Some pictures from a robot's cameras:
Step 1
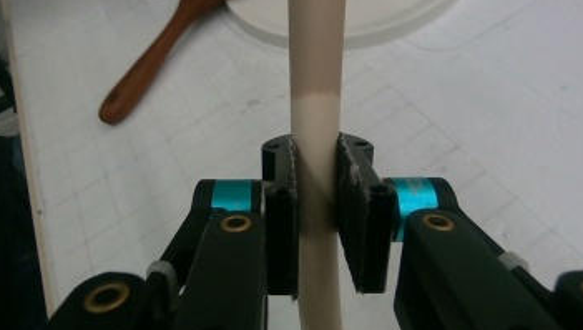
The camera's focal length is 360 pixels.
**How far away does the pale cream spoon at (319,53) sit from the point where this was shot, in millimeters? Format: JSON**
{"estimate_mm": 85}

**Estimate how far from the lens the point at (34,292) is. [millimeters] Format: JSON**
{"estimate_mm": 284}

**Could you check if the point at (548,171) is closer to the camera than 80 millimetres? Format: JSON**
{"estimate": false}

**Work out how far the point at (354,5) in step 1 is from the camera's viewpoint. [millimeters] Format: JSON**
{"estimate_mm": 262}

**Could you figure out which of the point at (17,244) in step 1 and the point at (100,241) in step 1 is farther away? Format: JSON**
{"estimate": "point at (17,244) in step 1"}

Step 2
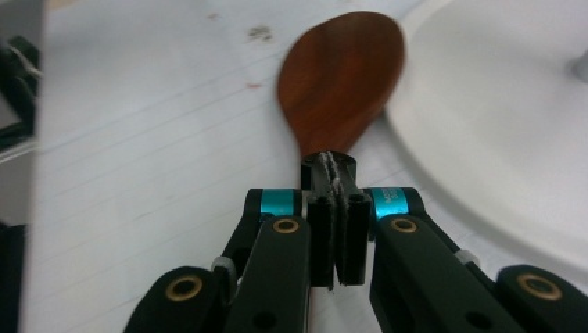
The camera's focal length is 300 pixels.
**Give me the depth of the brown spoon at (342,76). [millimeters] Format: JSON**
{"estimate_mm": 162}

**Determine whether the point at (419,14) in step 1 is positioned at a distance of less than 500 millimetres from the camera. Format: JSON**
{"estimate": true}

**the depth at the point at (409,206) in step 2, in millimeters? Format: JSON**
{"estimate_mm": 73}

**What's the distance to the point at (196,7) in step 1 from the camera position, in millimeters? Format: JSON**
{"estimate_mm": 280}

